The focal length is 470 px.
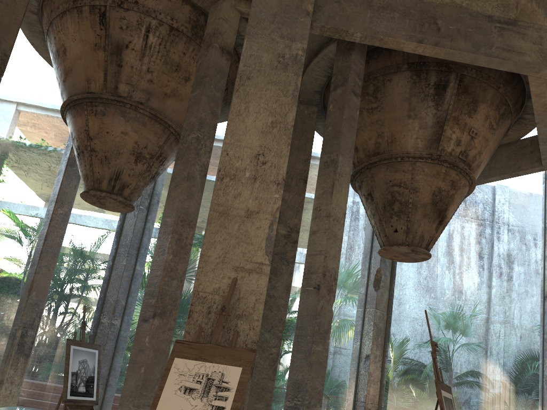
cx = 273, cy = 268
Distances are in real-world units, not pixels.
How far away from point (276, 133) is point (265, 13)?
4.40ft

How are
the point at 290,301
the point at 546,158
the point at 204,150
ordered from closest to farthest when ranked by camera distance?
1. the point at 204,150
2. the point at 546,158
3. the point at 290,301

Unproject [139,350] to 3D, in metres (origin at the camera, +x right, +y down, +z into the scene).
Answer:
(-1.53, 0.93, 5.33)

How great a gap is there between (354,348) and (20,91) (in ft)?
97.0

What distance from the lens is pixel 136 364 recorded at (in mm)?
5287

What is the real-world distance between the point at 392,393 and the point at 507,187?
83.0 feet

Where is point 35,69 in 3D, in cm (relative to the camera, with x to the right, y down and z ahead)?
(-1089, -913, 2149)

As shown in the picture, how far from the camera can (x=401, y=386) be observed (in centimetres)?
4521

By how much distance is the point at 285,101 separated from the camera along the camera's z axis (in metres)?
4.52

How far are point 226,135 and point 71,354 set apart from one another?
454 cm

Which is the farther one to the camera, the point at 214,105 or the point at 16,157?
the point at 16,157

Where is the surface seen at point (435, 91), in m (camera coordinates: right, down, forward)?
(2.31, -2.53, 6.69)

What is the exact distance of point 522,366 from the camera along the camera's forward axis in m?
45.8

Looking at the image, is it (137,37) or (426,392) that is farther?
(426,392)

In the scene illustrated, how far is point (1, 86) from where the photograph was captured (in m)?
21.4

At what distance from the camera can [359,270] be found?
46.1m

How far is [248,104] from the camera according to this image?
4.48 meters

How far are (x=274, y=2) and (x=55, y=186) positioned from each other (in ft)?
19.2

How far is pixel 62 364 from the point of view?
33743 millimetres

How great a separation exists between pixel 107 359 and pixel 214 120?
5.38 metres

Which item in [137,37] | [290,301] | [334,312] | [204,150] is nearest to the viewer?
[204,150]

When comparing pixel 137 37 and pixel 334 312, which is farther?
pixel 334 312

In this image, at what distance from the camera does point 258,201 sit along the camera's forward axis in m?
4.26
